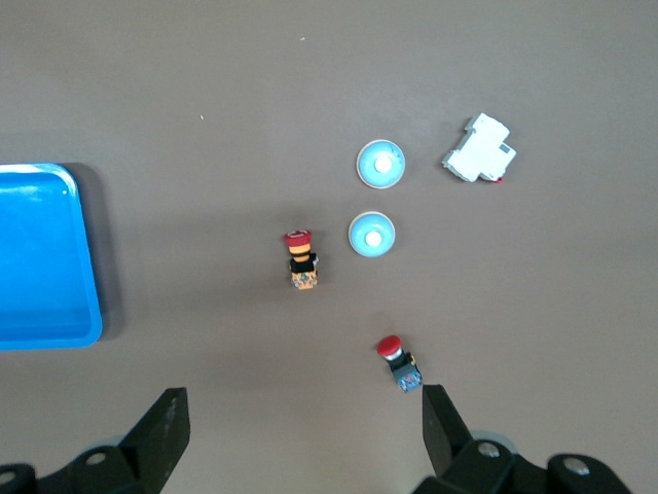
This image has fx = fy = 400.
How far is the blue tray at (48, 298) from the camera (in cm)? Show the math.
Physical span ~ 26.2 cm
Edges: (50, 164), (50, 347)
Span in pixels = 347 - 164 = 183 px
Distance from the camera = focal length * physical span / span in pixels = 400 * 26.2 / 183 = 57.3 cm
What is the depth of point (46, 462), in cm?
65.4
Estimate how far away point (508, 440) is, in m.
0.627
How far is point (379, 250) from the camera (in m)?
0.531
